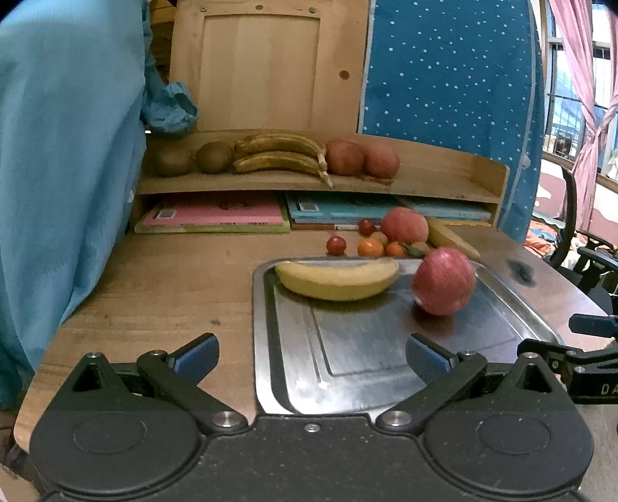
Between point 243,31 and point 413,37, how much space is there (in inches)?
12.52

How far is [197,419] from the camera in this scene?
0.058 metres

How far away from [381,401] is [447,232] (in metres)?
0.302

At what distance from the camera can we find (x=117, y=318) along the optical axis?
219mm

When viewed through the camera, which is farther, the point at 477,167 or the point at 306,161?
the point at 477,167

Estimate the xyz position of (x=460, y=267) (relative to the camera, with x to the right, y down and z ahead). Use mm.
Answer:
(131, 1, 231)

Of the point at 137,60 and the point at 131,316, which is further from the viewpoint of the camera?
the point at 137,60

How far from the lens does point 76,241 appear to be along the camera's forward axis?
0.212m

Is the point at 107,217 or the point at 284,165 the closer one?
the point at 107,217

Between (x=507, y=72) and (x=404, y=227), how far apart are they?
51.2 cm

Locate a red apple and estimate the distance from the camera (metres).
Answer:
[444,287], 0.233 metres

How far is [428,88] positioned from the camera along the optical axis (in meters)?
0.470

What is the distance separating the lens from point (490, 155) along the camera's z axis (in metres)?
0.557

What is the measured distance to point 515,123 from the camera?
1.616 feet

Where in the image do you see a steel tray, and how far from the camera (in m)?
(367,363), 0.212 m

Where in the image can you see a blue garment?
[58,174]

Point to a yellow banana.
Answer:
[336,279]

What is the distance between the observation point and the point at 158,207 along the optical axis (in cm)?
41.0

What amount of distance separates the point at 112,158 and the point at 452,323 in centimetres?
40.9

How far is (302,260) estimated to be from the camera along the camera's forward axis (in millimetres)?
315

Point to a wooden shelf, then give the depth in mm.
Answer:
(444, 185), 495 mm

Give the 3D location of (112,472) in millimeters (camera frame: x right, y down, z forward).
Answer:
(-38, 39, 34)
